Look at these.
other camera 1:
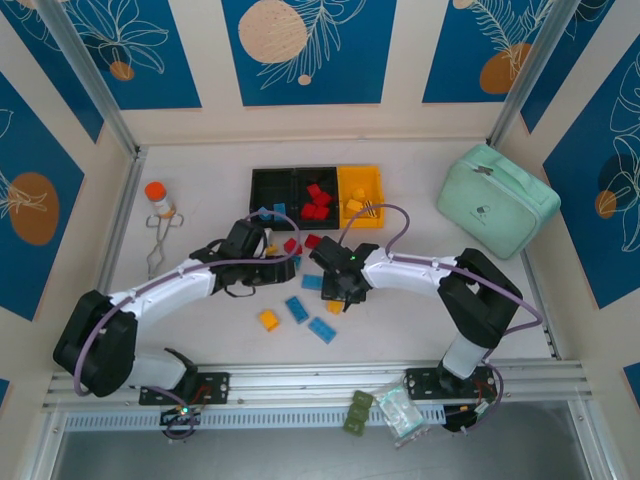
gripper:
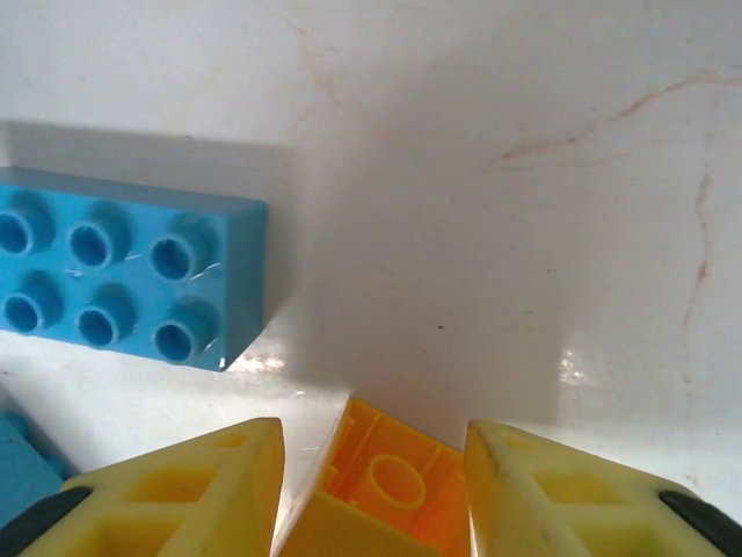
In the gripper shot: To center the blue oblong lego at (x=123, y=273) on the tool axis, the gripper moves 1.9 in to the left and 1.4 in up.
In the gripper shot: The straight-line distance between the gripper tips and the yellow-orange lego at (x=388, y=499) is 0.6 in.
